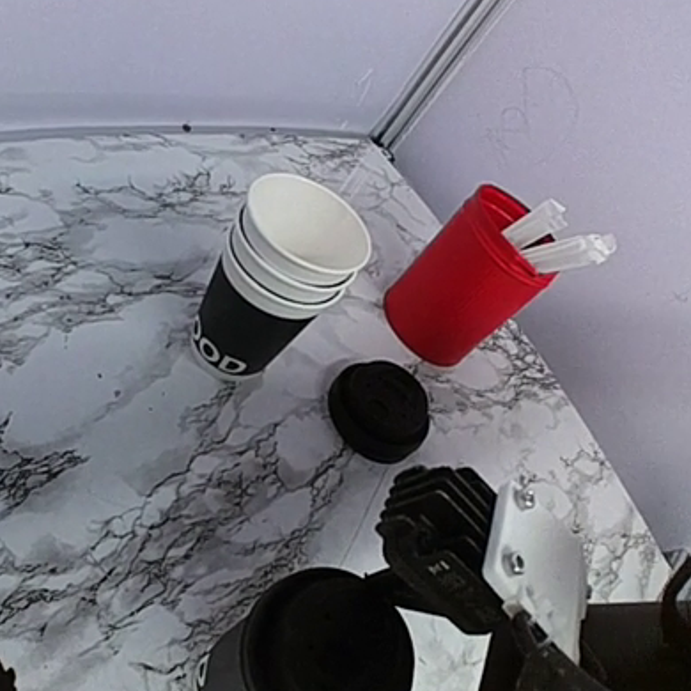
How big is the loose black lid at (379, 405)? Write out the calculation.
Actual size: about 8.5 cm
Endpoints: (379, 362), (379, 463)
Apparent size = 463 - 362 = 101 px
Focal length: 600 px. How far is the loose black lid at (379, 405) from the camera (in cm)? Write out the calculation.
Depth = focal length * actual size / apparent size = 600 * 8.5 / 101 = 50.5 cm
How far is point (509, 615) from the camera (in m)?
0.156
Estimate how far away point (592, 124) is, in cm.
61.2
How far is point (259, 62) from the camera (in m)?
0.616
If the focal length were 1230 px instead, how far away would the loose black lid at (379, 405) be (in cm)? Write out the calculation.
Depth = focal length * actual size / apparent size = 1230 * 8.5 / 101 = 103.5 cm
